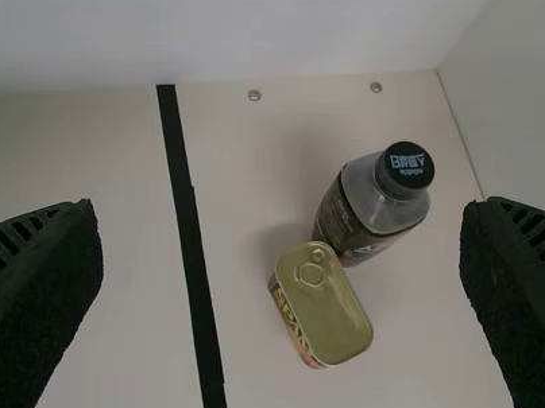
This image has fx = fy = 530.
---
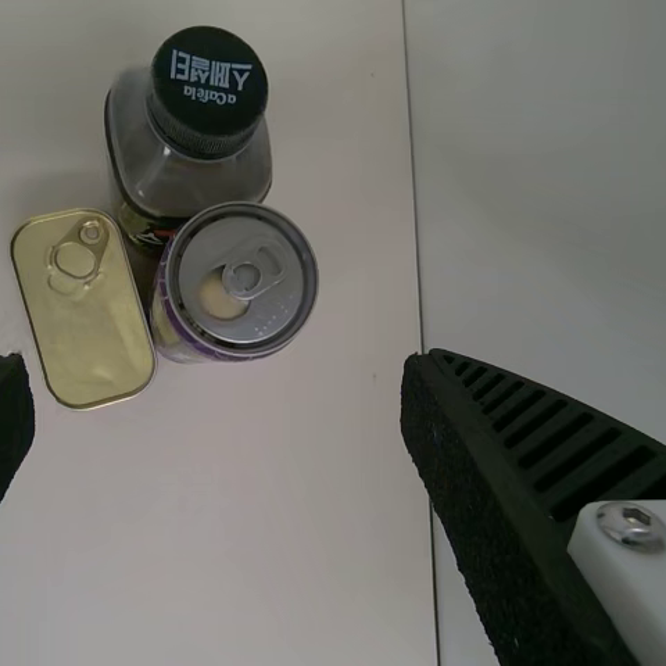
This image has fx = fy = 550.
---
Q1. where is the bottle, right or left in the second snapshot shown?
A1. Left

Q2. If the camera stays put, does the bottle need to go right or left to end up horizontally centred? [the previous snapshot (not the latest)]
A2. Left

